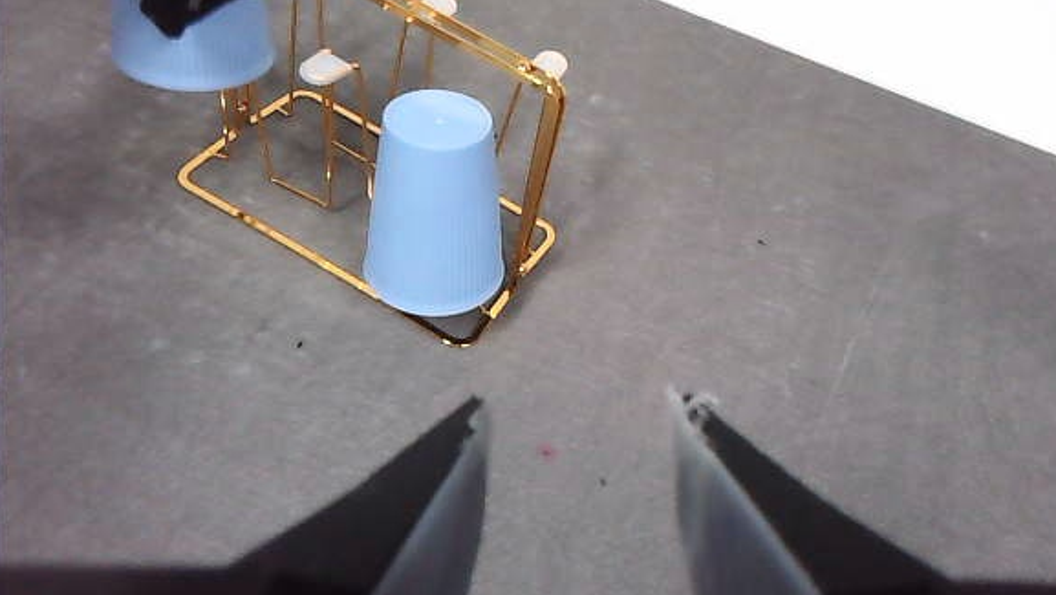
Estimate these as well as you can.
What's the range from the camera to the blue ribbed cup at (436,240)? 44.0 centimetres
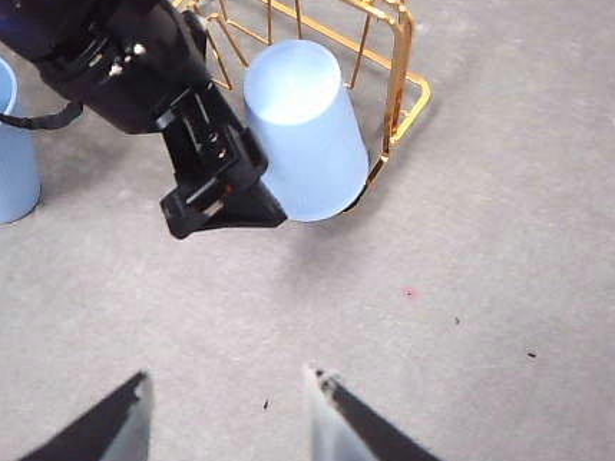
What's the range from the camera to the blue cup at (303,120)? 31.4 centimetres
